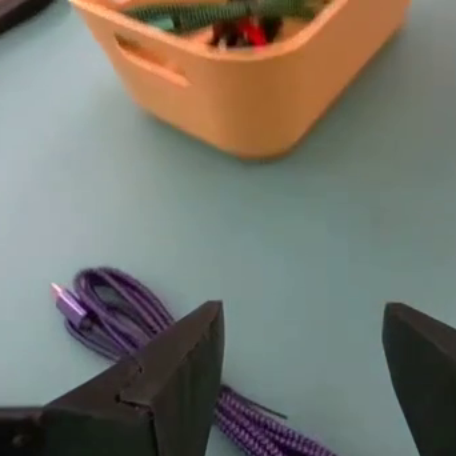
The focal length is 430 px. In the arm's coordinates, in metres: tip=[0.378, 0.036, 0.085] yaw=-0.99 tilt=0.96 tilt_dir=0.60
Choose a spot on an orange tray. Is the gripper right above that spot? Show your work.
Orange tray: at (260, 83)
Spot straight below the gripper: (298, 405)
Offset right in the image ~ -0.013 m
Offset up in the image ~ 0.116 m
Image right, in the arm's axes = (cos(yaw), sin(yaw)) = (cos(-0.99), sin(-0.99)) = (0.549, -0.836)
Image up, in the arm's axes = (-sin(yaw), cos(yaw)) = (0.836, 0.549)
Move = offset right * image right + offset up * image up = -0.013 * (0.549, -0.836) + 0.116 * (0.836, 0.549) = (0.090, 0.075) m
New position = tip + move = (0.378, 0.036) + (0.090, 0.075) = (0.468, 0.111) m
Distance to move = sqrt(0.090**2 + 0.075**2) = 0.117 m
Lined up (within 0.02 m)? 0.117 >= 0.02, so no
